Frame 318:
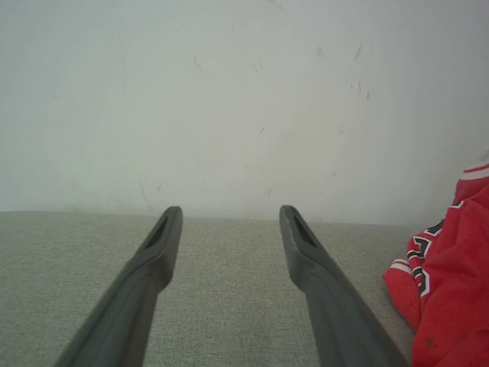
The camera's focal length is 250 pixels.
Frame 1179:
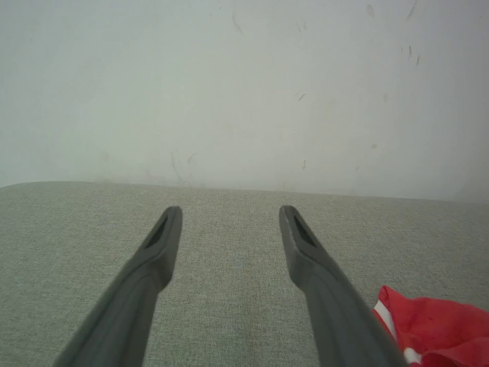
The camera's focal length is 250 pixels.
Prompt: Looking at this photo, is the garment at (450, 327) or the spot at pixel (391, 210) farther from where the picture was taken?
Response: the spot at pixel (391, 210)

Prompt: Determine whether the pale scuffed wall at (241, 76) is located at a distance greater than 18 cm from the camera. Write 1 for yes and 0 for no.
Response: 1

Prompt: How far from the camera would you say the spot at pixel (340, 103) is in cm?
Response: about 44.7 cm

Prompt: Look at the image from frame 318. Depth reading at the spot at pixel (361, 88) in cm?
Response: about 44.2 cm

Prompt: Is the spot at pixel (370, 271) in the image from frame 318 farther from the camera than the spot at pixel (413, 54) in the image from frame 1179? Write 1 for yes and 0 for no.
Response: 0

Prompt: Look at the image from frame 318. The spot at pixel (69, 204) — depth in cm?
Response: about 54.2 cm

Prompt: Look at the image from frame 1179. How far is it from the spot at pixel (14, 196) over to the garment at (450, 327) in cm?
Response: about 52.3 cm

